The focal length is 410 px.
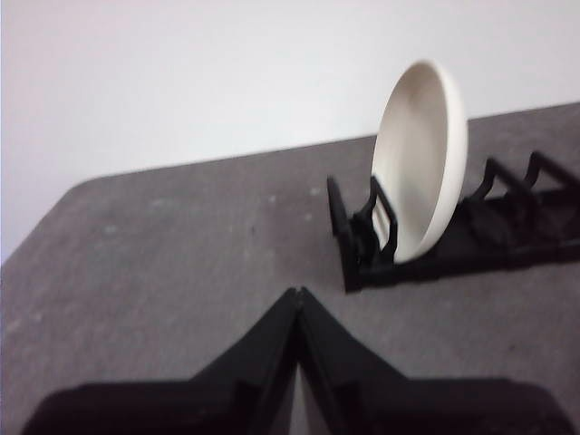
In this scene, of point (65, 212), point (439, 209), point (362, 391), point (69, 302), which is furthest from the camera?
point (65, 212)

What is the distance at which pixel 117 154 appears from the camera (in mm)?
791

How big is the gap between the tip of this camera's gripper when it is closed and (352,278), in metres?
0.301

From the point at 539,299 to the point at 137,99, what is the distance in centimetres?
68.7

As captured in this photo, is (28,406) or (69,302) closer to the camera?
(28,406)

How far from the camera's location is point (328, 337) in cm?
9.5

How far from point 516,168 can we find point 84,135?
28.98 inches

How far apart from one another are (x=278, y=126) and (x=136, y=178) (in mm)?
284

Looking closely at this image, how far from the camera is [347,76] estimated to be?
0.741 meters

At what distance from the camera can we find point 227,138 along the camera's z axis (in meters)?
0.787

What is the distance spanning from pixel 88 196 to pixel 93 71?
8.54 inches

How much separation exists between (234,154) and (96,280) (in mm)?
378

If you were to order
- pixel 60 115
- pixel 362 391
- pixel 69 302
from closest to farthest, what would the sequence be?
pixel 362 391 → pixel 69 302 → pixel 60 115

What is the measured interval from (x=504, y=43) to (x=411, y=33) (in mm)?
167

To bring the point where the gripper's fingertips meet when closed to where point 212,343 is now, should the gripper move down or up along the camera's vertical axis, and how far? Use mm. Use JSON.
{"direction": "down", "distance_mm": 90}

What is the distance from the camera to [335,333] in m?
0.097

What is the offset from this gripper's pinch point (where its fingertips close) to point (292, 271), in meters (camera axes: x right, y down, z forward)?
(-0.006, 0.031, 0.346)

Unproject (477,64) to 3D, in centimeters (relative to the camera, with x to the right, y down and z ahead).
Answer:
(32.2, -27.5, 74.0)

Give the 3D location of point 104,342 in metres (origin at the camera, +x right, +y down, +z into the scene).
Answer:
(-0.193, 0.125, 0.416)

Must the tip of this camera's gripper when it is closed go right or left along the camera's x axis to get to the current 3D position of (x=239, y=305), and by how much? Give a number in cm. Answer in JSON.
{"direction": "left", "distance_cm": 6.1}

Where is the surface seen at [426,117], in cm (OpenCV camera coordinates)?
(13.4, -10.4, 42.6)

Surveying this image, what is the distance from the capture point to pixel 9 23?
2.198 feet

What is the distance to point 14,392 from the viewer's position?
0.375m

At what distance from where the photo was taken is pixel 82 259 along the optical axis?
55.3 cm

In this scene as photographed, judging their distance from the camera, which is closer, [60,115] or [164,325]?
[164,325]

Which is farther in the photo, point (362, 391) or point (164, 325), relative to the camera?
point (164, 325)

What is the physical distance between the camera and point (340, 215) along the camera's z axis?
16.15 inches
